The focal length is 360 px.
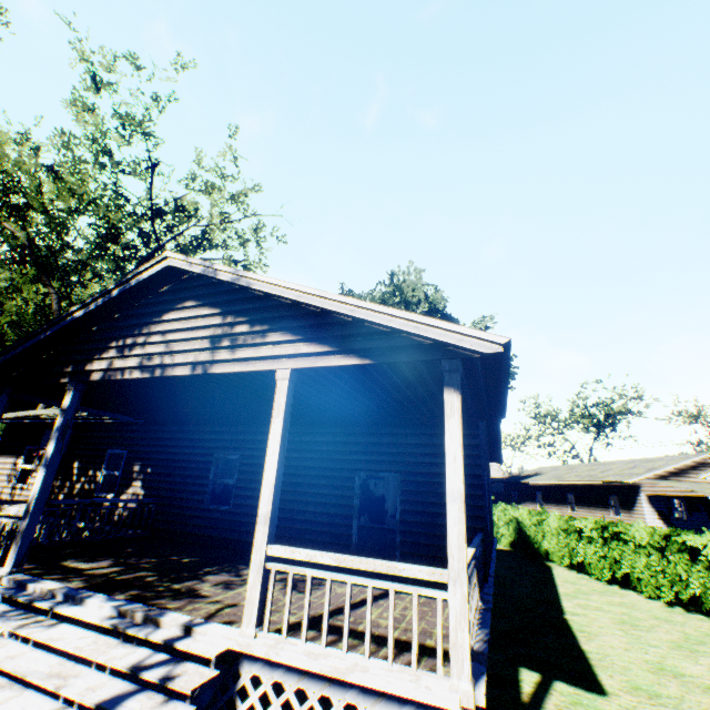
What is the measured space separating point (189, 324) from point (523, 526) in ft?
67.4

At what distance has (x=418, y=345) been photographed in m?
4.84

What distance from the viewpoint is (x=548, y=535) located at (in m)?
17.3

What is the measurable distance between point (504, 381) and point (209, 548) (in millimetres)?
9231

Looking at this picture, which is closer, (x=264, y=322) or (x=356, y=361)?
(x=356, y=361)

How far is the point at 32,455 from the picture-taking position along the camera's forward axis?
658 inches

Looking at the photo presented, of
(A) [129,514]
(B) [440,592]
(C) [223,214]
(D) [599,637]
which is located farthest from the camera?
(C) [223,214]

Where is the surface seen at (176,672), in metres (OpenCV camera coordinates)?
(-2.00, 3.57, 3.98)

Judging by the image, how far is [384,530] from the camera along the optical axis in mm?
16781

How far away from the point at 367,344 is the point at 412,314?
99 cm

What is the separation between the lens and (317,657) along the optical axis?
3.92 metres

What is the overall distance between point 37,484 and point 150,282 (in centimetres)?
429

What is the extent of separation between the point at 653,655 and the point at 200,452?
41.0 ft

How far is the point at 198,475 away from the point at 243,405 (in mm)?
4682

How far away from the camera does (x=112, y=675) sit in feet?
14.0

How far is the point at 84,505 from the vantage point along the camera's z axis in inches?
500

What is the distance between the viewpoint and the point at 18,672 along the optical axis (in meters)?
4.16

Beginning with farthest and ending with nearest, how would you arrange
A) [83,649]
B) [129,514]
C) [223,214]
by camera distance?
[223,214] > [129,514] > [83,649]

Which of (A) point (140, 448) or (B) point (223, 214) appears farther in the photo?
(B) point (223, 214)

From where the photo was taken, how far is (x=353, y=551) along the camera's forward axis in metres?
8.92

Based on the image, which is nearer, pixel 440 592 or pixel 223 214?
pixel 440 592

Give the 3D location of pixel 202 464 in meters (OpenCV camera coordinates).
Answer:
(-4.94, 3.54, 11.50)

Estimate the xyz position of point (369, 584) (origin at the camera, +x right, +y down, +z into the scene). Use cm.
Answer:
(17, 264, 409)
